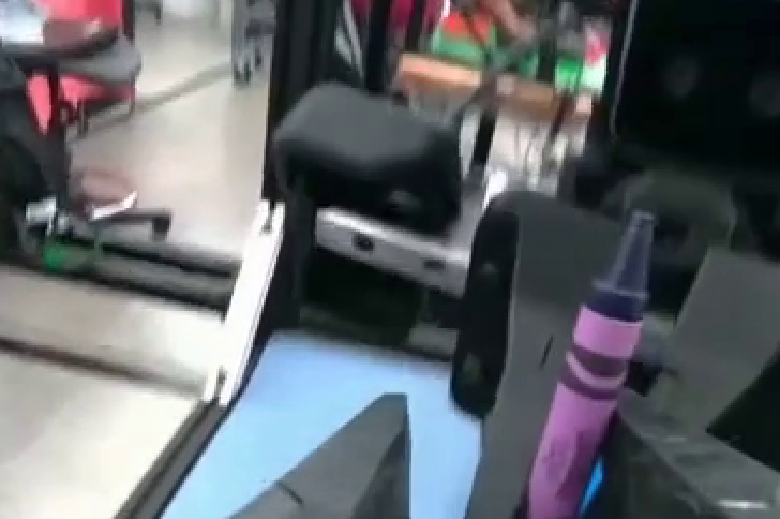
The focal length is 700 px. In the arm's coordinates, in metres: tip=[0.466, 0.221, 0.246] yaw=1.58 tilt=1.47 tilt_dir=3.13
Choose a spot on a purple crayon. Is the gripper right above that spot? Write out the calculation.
Purple crayon: pixel (592, 382)
Going straight down, the gripper lands at: (488, 488)
Offset right in the picture ≈ 0.007 m
Offset up in the picture ≈ -0.012 m, ignoring height (the point only appears above the landing spot because of the viewpoint)
Picture right, in the arm's axes = (cos(yaw), sin(yaw)) = (cos(1.58), sin(1.58)) = (-0.009, 1.000)
Picture up, in the arm's axes = (-sin(yaw), cos(yaw)) = (-1.000, -0.009)
Move = offset right × picture right + offset up × picture up = 0.007 × (-0.009, 1.000) + (-0.012) × (-1.000, -0.009) = (0.012, 0.007) m
Target = tip + move = (0.466, 0.221) + (0.012, 0.007) = (0.478, 0.228) m
Distance to move = √(0.012² + 0.007²) = 0.014 m
Lined up (within 0.02 m)? 0.014 < 0.02, so yes
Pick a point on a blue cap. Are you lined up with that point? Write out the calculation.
Blue cap: pixel (620, 290)
Going straight down, the gripper lands at: (488, 488)
Offset right in the picture ≈ 0.008 m
Offset up in the picture ≈ -0.010 m, ignoring height (the point only appears above the landing spot because of the viewpoint)
Picture right, in the arm's axes = (cos(yaw), sin(yaw)) = (cos(1.58), sin(1.58)) = (-0.009, 1.000)
Picture up, in the arm's axes = (-sin(yaw), cos(yaw)) = (-1.000, -0.009)
Move = offset right × picture right + offset up × picture up = 0.008 × (-0.009, 1.000) + (-0.010) × (-1.000, -0.009) = (0.010, 0.008) m
Target = tip + move = (0.466, 0.221) + (0.010, 0.008) = (0.476, 0.229) m
Distance to move = √(0.010² + 0.008²) = 0.013 m
Lined up (within 0.02 m)? 0.013 < 0.02, so yes
